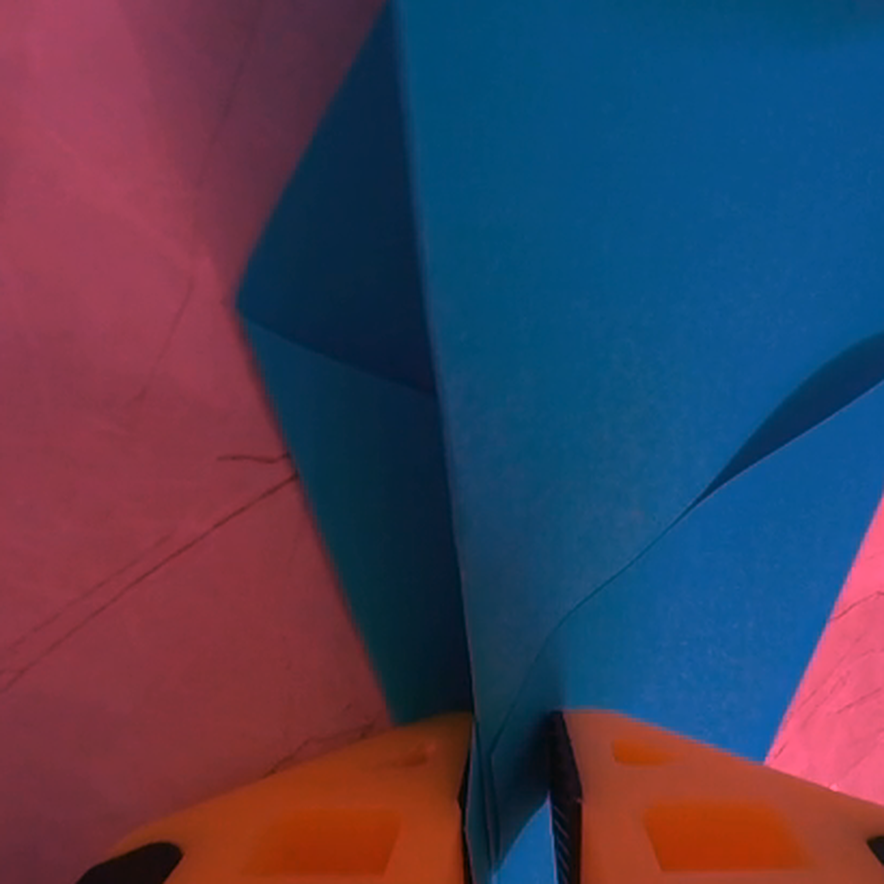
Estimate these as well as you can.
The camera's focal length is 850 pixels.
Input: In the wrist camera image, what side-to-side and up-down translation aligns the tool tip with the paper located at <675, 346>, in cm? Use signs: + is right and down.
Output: 1.7, -4.0
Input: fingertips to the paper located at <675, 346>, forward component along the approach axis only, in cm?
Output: 1.9
